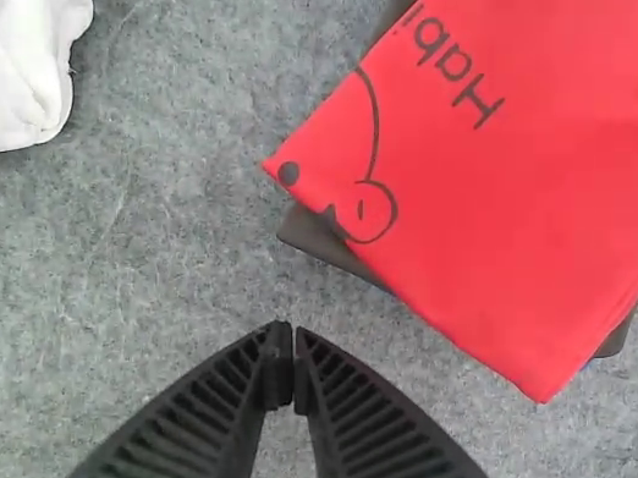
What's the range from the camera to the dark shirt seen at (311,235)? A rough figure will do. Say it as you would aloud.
two hundred thirty-four millimetres

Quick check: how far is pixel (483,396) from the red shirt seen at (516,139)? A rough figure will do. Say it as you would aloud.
one hundred forty-five millimetres

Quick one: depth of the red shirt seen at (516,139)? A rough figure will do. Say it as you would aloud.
two hundred eighteen millimetres

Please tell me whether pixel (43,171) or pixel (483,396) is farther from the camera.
pixel (483,396)

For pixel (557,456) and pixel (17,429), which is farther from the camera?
pixel (557,456)

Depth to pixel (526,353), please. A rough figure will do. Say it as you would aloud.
two hundred two millimetres

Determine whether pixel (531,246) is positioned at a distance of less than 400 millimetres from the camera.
yes

